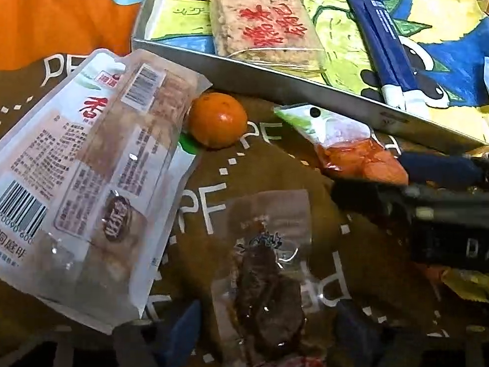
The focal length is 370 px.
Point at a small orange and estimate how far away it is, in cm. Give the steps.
Position in the image: (217, 117)
Edges: (196, 140), (236, 100)
Apparent size = sqrt((236 - 196)^2 + (140 - 100)^2) = 57 px
Actual size: about 3.3 cm
Depth = focal length * actual size / apparent size = 370 * 3.3 / 57 = 21.4 cm
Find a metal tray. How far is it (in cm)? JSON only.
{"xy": [234, 77], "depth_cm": 21.9}
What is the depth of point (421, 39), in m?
0.337
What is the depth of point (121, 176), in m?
0.137
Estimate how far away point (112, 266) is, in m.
0.123
